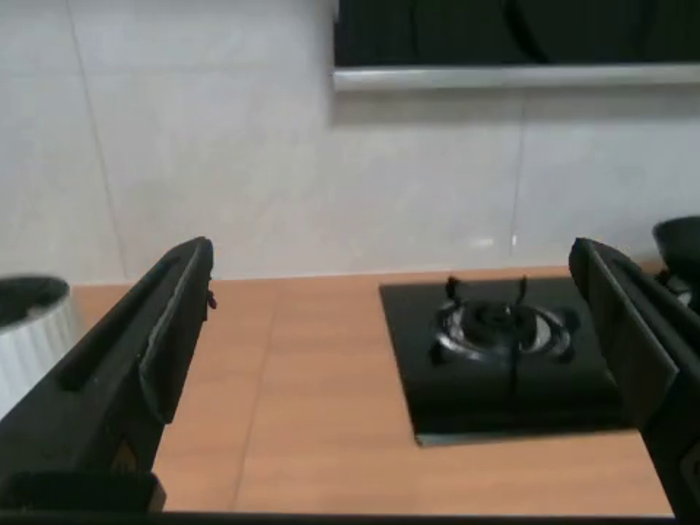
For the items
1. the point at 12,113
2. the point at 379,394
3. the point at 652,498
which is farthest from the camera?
the point at 12,113

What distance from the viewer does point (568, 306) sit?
0.83 metres

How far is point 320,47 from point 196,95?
0.23 meters

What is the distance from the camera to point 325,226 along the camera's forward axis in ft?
3.16

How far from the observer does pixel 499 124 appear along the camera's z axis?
2.964 ft

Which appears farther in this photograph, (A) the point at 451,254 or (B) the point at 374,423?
(A) the point at 451,254

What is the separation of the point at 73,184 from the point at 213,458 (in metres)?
0.63

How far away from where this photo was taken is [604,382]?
0.64 metres

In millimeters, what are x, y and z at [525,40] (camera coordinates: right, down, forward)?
(289, -366, 780)

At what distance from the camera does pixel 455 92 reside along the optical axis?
874mm

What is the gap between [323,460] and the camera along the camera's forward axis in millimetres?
529

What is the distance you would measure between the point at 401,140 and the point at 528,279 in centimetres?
36.8

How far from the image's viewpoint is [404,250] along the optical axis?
99.7cm

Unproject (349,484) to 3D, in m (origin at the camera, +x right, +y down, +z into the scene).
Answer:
(-0.001, 0.231, 0.497)

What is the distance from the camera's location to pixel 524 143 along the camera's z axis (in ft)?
3.02

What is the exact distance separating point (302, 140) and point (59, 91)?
0.42 metres

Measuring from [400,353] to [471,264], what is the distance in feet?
1.26

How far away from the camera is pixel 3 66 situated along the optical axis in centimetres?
81.9

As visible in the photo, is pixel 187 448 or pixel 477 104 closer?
pixel 187 448

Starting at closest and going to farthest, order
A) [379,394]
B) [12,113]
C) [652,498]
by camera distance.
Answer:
[652,498], [379,394], [12,113]

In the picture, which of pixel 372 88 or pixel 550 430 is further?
pixel 372 88

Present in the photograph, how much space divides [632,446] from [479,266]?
0.53 meters

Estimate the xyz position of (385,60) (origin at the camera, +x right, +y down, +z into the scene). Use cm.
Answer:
(5.8, -32.7, 77.4)
